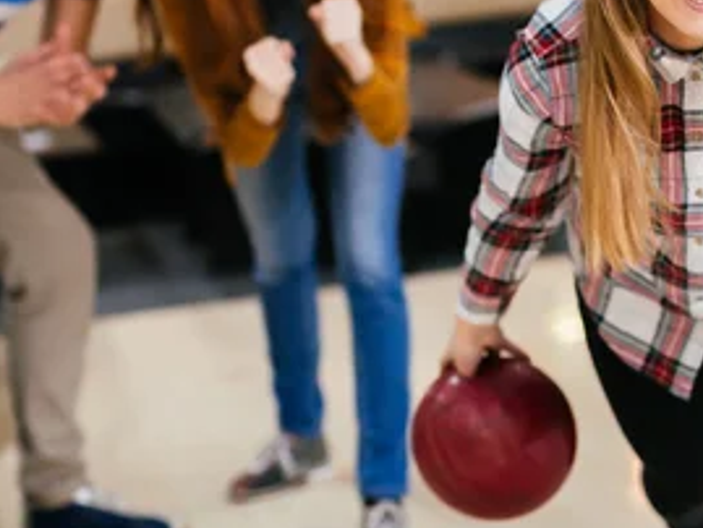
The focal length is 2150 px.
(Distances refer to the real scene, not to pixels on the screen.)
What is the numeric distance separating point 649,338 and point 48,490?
6.11ft

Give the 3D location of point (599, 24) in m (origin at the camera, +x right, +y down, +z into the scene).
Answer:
(0.30, -0.29, 2.61)

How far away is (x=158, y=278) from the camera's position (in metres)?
7.52

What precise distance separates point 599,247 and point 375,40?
56.0 inches

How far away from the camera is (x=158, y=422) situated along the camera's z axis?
539 cm

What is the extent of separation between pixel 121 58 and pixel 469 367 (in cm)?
600

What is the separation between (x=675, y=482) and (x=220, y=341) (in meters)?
3.21

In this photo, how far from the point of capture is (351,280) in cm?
409

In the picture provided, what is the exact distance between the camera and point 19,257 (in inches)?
163

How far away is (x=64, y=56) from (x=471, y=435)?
3.79ft

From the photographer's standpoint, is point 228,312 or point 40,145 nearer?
point 228,312

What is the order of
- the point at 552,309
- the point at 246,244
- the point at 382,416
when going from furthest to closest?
the point at 246,244, the point at 552,309, the point at 382,416

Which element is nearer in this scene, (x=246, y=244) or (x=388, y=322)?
(x=388, y=322)

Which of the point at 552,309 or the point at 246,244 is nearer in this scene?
the point at 552,309

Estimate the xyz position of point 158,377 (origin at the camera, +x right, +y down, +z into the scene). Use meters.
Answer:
(-0.53, 0.31, 5.87)

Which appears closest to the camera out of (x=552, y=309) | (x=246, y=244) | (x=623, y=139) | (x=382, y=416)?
(x=623, y=139)

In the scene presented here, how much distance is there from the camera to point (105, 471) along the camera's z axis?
5.00 metres

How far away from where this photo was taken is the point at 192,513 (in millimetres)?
4577

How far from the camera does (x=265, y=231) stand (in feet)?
14.1

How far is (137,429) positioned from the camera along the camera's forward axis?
5333 millimetres

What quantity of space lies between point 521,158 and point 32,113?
1.27m

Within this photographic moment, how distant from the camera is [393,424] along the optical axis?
407 centimetres

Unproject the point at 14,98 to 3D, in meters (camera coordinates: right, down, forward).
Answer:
(-0.59, -0.29, 3.76)
